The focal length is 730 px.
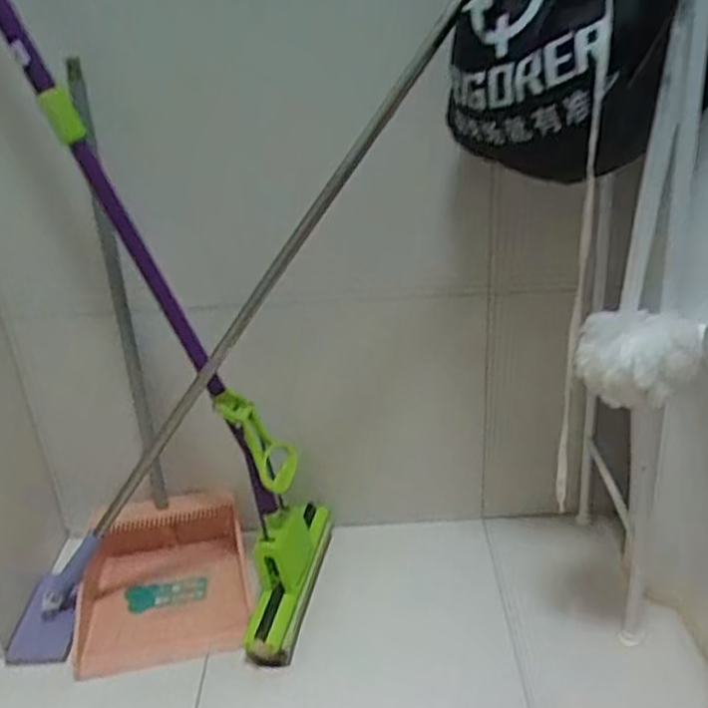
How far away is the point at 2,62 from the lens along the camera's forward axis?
0.919m

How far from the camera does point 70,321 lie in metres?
1.119

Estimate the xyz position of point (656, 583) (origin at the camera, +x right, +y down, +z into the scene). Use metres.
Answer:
(0.444, 0.338, 1.073)

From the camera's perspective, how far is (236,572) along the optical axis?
1.153 meters

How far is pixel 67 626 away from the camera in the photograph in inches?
42.03

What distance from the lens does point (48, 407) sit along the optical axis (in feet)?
3.895

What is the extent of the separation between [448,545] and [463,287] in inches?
16.45

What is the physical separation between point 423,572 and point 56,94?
2.807ft

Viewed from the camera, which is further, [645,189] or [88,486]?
[88,486]

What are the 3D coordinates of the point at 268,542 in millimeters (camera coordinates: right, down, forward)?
(-119, 263, 1016)

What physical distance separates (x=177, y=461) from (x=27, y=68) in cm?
59.4

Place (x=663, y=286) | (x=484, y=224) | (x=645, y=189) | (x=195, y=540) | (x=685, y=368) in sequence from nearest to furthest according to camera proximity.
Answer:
(x=685, y=368) < (x=645, y=189) < (x=484, y=224) < (x=663, y=286) < (x=195, y=540)

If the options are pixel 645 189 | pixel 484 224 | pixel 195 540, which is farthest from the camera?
pixel 195 540

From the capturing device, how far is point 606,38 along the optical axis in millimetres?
673

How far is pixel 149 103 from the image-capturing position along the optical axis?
2.968ft

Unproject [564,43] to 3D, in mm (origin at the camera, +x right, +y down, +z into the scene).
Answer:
(200, -294, 691)

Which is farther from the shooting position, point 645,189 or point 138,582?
point 138,582

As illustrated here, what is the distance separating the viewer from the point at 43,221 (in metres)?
1.033

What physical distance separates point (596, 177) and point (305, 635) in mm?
751

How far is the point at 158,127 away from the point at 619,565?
930 millimetres

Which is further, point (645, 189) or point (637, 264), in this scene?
point (637, 264)

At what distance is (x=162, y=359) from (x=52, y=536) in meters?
0.448

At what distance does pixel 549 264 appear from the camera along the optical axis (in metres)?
1.051
